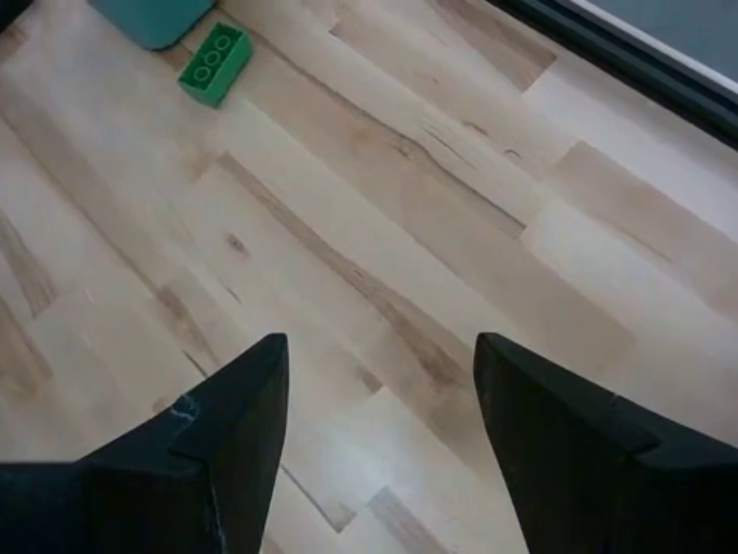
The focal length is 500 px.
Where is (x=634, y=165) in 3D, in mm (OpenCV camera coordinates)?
(180, -76, 346)

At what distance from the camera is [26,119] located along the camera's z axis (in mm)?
451

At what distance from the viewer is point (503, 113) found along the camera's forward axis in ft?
1.220

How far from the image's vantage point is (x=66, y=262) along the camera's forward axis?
40.2 centimetres

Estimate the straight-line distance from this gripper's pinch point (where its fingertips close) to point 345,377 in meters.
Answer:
0.238

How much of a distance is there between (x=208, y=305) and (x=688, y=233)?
33.3 cm

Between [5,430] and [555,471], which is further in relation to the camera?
[5,430]

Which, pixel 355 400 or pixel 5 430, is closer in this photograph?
pixel 355 400

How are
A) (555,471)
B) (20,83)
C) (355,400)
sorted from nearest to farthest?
(555,471) → (355,400) → (20,83)

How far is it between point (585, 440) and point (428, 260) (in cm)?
28.5

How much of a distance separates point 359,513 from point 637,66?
0.353m

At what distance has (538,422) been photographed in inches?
3.21

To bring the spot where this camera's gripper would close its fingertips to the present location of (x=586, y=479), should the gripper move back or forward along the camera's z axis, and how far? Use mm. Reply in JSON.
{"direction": "back", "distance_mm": 40}

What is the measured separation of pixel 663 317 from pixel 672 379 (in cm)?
3.8

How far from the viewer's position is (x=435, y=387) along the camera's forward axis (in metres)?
0.330

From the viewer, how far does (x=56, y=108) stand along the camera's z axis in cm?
44.8

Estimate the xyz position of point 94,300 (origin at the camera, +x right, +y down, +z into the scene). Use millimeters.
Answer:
(-220, 19, 389)

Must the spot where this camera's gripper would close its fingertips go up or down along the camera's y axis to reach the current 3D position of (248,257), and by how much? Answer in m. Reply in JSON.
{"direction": "up", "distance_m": 0.032}

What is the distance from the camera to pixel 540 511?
82mm

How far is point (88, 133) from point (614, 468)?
1.607 ft

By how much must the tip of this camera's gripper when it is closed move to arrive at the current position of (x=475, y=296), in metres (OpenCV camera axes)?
(0.066, -0.005, 0.232)

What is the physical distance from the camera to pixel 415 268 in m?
0.353

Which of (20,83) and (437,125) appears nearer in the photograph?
(437,125)

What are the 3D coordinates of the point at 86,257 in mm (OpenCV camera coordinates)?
(-233, -16, 400)

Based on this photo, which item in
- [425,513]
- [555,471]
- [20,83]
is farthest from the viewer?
[20,83]

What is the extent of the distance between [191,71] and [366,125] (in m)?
0.156

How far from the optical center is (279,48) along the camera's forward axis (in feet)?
1.381
